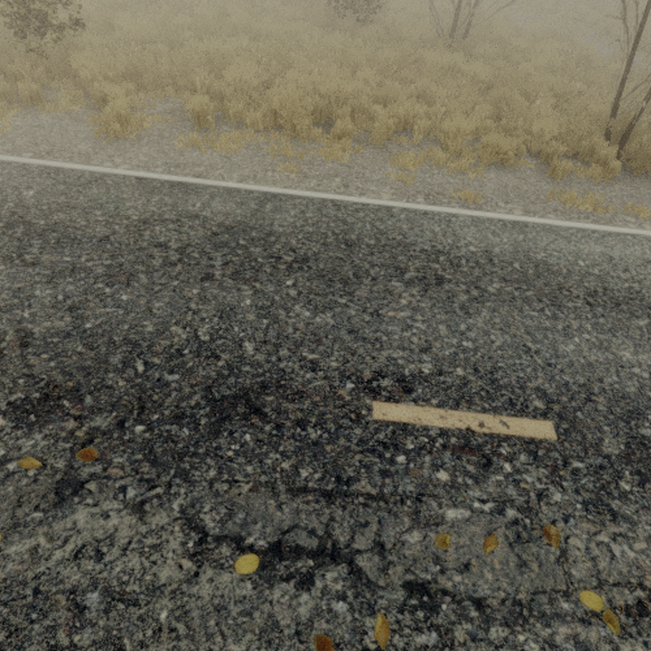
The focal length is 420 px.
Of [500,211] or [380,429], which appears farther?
[500,211]

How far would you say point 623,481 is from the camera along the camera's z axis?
322cm

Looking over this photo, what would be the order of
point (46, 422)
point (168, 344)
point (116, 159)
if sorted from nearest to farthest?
point (46, 422) < point (168, 344) < point (116, 159)

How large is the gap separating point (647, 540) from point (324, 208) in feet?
15.5

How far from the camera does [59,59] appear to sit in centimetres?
862

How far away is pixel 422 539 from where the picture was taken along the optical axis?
108 inches

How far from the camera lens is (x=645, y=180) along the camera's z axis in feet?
26.0

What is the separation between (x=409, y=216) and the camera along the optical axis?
5833mm

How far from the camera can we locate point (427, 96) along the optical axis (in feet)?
31.8

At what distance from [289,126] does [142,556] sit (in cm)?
722

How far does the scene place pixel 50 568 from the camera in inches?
92.7

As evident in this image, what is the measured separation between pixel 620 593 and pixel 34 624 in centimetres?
355

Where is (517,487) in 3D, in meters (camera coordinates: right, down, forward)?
(1.41, 1.21, 3.08)

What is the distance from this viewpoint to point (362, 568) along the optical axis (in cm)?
257

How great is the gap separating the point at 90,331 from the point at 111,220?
1893 mm

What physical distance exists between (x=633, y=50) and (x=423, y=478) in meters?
8.69

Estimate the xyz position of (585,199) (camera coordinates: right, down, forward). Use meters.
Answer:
(4.03, -1.93, 6.84)

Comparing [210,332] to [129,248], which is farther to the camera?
[129,248]

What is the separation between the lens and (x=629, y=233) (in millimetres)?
6155

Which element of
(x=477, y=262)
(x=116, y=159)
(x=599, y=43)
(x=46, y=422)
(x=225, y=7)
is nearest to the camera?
(x=46, y=422)

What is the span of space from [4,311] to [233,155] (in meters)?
4.45

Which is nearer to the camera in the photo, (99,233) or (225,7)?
(99,233)

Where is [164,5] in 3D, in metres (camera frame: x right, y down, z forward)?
(-4.84, -9.48, 12.84)
